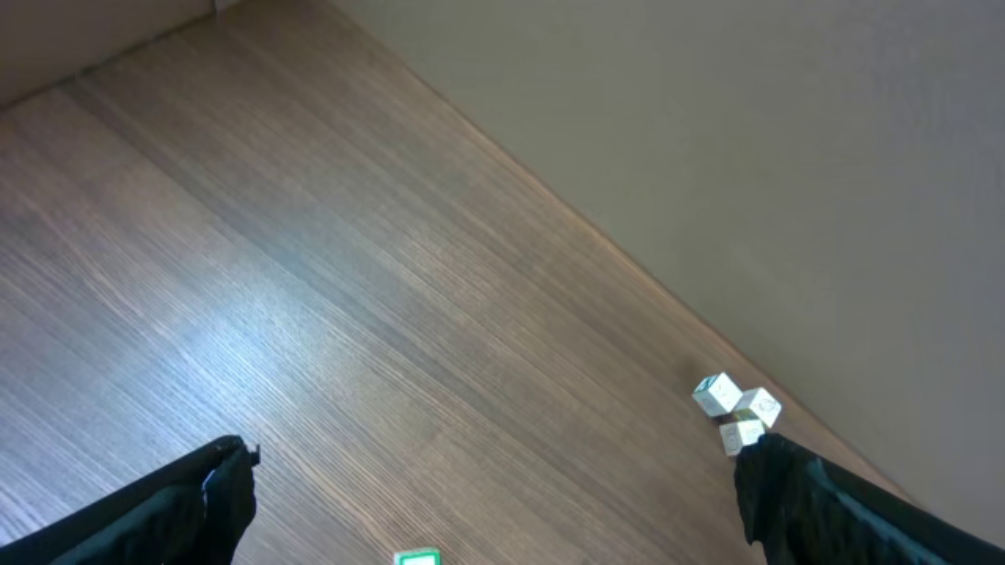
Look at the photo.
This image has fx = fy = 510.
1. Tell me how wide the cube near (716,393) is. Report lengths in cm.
3.9
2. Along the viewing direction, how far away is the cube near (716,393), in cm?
50.5
